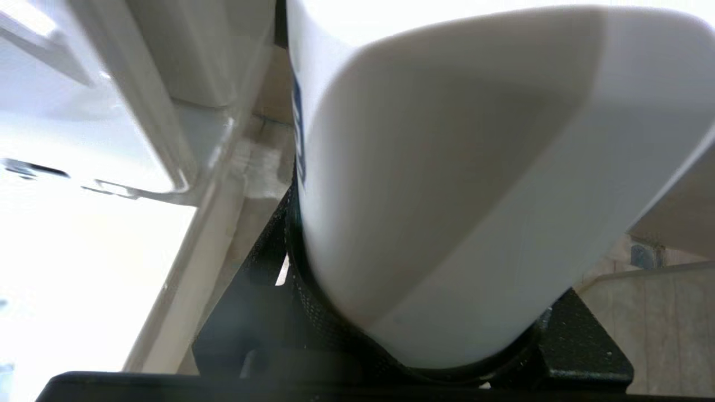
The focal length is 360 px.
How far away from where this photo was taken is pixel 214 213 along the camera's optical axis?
1.144 ft

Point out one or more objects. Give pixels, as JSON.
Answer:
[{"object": "white bottle", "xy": [446, 183]}]

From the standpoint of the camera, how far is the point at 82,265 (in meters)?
0.272

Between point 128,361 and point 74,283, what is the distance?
0.072m

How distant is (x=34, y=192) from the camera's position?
0.918 feet

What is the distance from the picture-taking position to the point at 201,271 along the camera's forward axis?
0.367m

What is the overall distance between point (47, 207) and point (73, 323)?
94mm

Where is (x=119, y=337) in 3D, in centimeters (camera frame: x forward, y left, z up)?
(26.2, 17.6, -10.2)

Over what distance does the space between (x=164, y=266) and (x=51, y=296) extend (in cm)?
7.9

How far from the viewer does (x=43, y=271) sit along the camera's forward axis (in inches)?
10.47

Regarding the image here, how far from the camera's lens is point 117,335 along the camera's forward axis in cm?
26.3

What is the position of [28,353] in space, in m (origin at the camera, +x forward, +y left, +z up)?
(0.250, 0.232, -0.109)

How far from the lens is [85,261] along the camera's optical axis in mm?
273

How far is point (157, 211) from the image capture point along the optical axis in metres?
0.291
